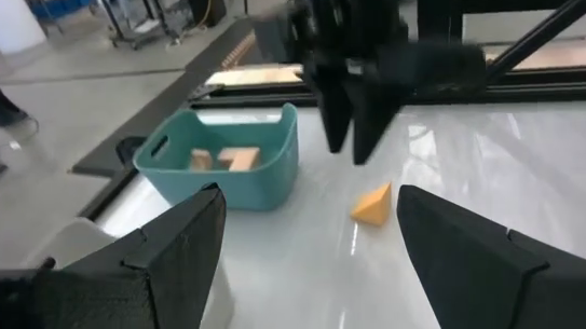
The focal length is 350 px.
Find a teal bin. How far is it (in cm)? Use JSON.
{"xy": [258, 188], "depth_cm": 42.7}
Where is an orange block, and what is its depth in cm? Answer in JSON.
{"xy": [370, 211], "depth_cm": 40.1}
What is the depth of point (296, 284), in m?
0.37
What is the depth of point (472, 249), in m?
0.07
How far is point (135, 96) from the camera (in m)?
3.35
